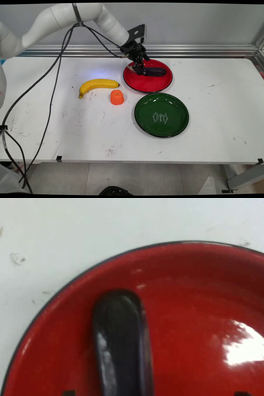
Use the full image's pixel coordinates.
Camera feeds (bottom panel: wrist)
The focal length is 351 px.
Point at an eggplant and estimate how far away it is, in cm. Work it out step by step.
Pixel: (121, 372)
Endpoints: (99, 377), (152, 370)
Size in the image = sqrt((152 - 99)^2 + (377 - 370)^2) = 53 px
Physical size ≈ 3.6 cm
Depth = focal length * physical size / size in the image = 351 * 3.6 / 53 = 23.8 cm
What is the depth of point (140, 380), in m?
0.230
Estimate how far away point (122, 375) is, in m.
0.234
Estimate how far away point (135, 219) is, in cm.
31.3
